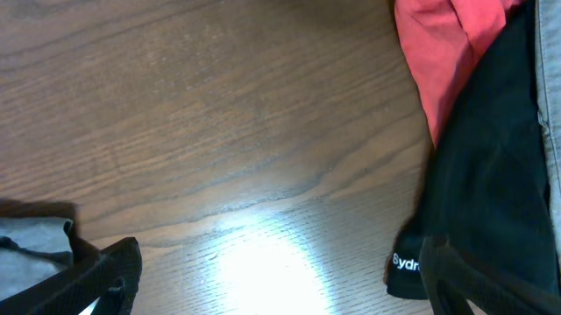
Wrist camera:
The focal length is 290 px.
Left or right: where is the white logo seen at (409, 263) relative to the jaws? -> right
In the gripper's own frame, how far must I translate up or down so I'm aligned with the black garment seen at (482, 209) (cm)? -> down 6.6 centimetres
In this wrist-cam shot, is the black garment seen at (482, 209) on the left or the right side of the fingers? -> right
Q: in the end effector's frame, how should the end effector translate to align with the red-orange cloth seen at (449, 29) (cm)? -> right 13.4 centimetres, up 7.0 centimetres
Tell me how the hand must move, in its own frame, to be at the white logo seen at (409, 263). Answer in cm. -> right 11.6 centimetres, down 12.0 centimetres, forward 11.7 centimetres
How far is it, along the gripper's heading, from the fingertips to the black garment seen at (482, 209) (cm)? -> 12.4 centimetres
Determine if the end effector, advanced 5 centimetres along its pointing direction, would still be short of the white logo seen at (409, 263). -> yes
